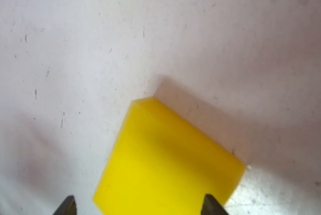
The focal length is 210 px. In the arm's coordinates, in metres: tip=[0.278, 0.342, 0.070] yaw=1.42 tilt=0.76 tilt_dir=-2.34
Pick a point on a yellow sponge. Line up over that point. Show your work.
Yellow sponge: at (168, 176)
Going straight down, the gripper lands at: (164, 181)
Offset right in the image ≈ 0.003 m
Offset up in the image ≈ 0.003 m
Image right, in the arm's axes = (cos(yaw), sin(yaw)) = (cos(1.42), sin(1.42)) = (0.150, 0.989)
Image up, in the arm's axes = (-sin(yaw), cos(yaw)) = (-0.989, 0.150)
Move = offset right × image right + offset up × image up = 0.003 × (0.150, 0.989) + 0.003 × (-0.989, 0.150) = (-0.003, 0.003) m
Target = tip + move = (0.278, 0.342) + (-0.003, 0.003) = (0.275, 0.345) m
Length of the move = √((-0.003)² + 0.003²) = 0.004 m
Lined up already (within 0.02 m)? 0.004 < 0.02, so yes
